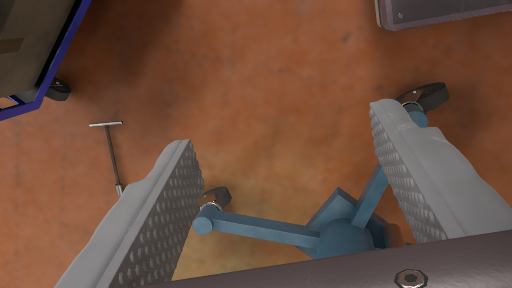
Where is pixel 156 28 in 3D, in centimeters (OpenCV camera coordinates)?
(-25.8, -29.9, 114.3)

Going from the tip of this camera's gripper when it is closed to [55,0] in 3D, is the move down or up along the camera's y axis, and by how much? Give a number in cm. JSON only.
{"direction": "up", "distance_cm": 31.2}

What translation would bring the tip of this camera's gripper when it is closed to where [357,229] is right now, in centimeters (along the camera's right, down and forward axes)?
(20.9, 18.4, 77.1)

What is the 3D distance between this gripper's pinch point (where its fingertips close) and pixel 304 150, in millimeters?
989

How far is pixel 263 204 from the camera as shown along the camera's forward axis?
48.51 inches

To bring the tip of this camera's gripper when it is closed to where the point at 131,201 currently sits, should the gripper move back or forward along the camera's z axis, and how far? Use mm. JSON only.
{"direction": "back", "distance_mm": 46}

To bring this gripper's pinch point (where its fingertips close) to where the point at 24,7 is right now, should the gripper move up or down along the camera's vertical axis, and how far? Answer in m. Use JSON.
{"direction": "up", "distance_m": 0.272}

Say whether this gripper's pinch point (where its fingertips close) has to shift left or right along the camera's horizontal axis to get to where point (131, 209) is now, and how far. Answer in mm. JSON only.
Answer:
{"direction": "left", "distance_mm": 49}

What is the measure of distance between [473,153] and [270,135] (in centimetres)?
50.9

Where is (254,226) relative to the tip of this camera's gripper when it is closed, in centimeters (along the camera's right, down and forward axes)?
(-1.5, 19.0, 83.4)

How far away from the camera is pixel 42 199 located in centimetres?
135.8

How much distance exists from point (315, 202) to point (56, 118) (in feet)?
2.544

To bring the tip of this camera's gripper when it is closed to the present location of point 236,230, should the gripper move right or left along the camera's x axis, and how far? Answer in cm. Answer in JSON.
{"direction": "left", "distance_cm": 5.7}

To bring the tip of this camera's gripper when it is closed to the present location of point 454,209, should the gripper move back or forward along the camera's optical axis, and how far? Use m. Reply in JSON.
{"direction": "back", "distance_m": 0.090}

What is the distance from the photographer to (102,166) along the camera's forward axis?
50.70 inches

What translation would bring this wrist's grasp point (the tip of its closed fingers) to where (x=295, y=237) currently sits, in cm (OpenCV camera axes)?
(7.9, 21.2, 82.1)

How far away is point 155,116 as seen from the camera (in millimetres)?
1214

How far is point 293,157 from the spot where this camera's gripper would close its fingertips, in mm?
997

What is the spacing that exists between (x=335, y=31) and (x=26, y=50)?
710mm

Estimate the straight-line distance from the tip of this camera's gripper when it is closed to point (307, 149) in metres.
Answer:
0.987
